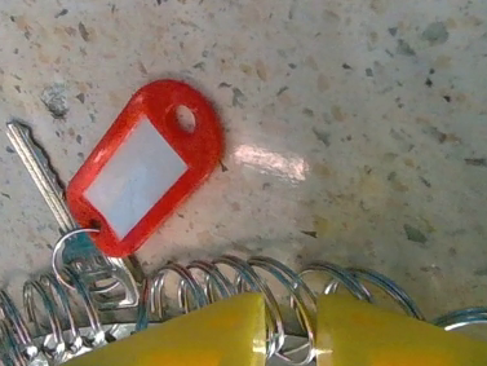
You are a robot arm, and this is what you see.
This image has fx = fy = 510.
To grasp the red oval plastic key tag at pixel (154, 157), the gripper must open about 2 centimeters.
Relative to the camera, the red oval plastic key tag at pixel (154, 157) sits at a depth of 10 centimeters.
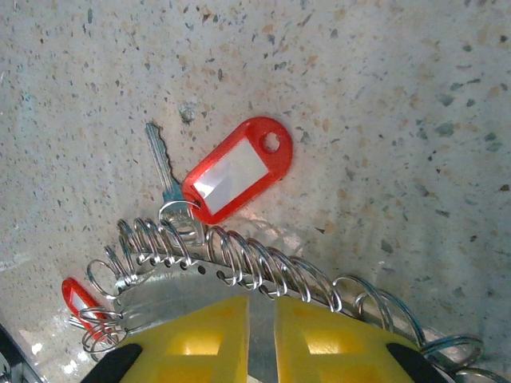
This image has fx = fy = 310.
Relative to the camera, the red oval plastic key tag at pixel (242, 167) sits at a depth of 11 centimeters.
